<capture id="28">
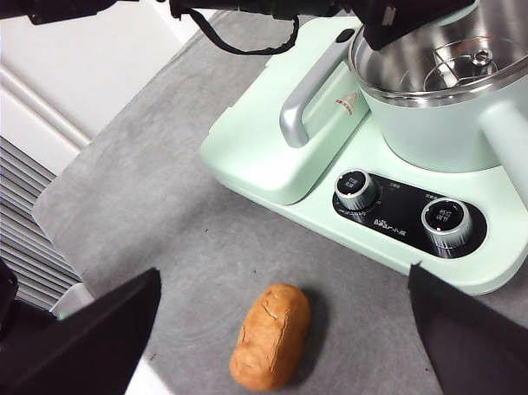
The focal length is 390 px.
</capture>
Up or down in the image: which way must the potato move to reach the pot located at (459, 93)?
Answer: Up
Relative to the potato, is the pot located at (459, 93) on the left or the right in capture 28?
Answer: Right
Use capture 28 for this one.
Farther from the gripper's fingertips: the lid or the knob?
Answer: The lid
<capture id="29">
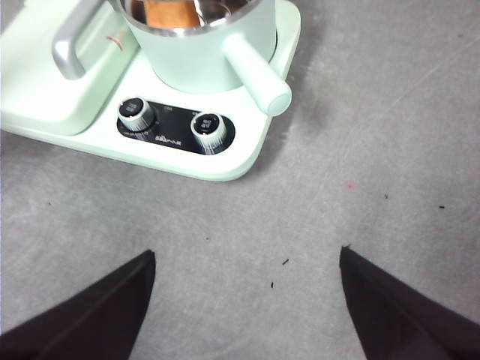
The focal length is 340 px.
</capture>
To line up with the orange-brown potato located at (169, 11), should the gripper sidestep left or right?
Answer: Left
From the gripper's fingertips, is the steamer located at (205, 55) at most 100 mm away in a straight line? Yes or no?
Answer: No
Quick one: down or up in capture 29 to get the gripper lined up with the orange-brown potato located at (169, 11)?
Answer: Up
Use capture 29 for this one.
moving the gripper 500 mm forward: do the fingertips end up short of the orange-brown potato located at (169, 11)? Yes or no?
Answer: No
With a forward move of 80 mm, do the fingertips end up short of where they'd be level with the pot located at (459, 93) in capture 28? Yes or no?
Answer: Yes
